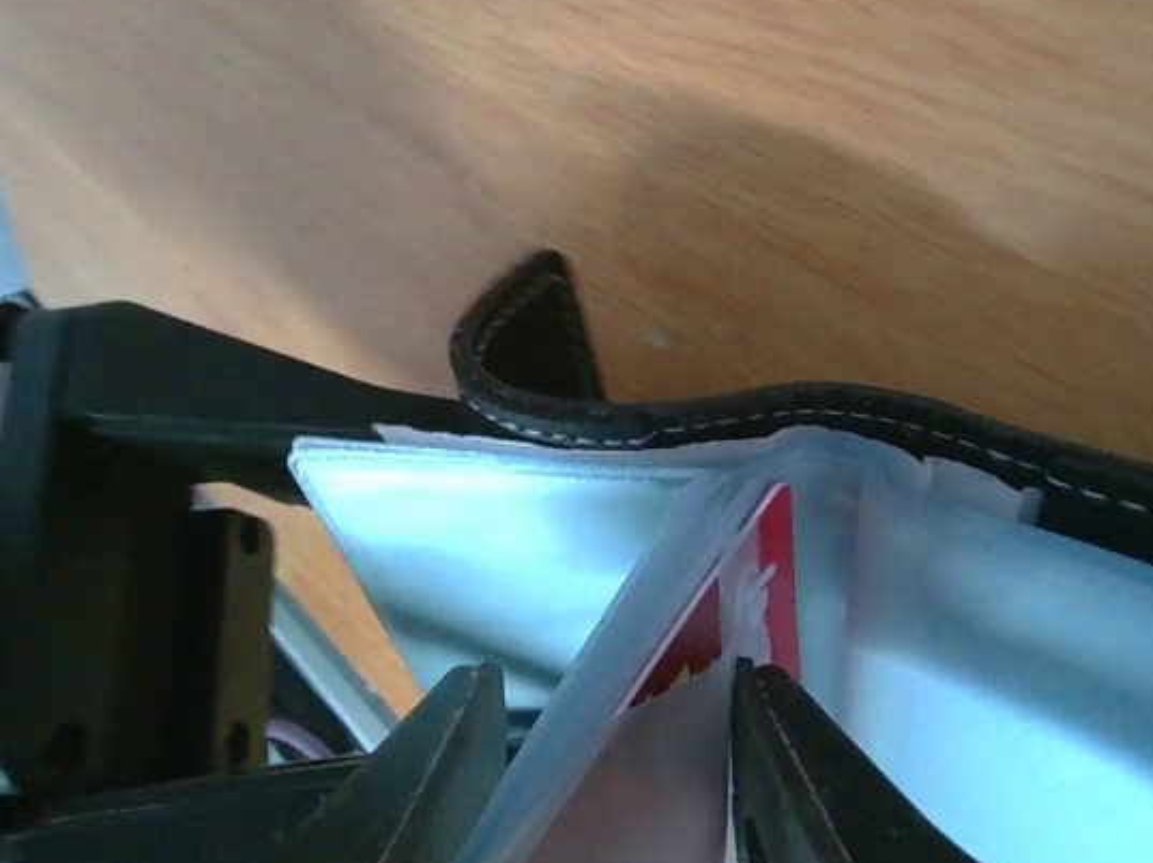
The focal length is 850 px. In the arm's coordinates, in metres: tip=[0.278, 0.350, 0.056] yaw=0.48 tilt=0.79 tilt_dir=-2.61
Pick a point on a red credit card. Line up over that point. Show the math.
Red credit card: pixel (759, 567)
Going straight down, the gripper lands at: (833, 541)
Gap right in the image ≈ 0.007 m (as if seen from straight overhead; perspective puts the point's pixel left of the landing spot)
Gap up in the image ≈ 0.016 m (as if seen from straight overhead; perspective puts the point's pixel below the landing spot)
Image right, in the arm's axes = (cos(yaw), sin(yaw)) = (cos(0.48), sin(0.48)) = (0.887, 0.462)
Image up, in the arm's axes = (-sin(yaw), cos(yaw)) = (-0.462, 0.887)
Move = gap right × image right + gap up × image up = 0.007 × (0.887, 0.462) + 0.016 × (-0.462, 0.887) = (-0.001, 0.017) m
Goal = tip + move = (0.278, 0.350) + (-0.001, 0.017) = (0.277, 0.367) m
Distance to move = √((-0.001)² + 0.017²) = 0.017 m
Lined up before the move (within 0.02 m)? 0.017 < 0.02, so yes
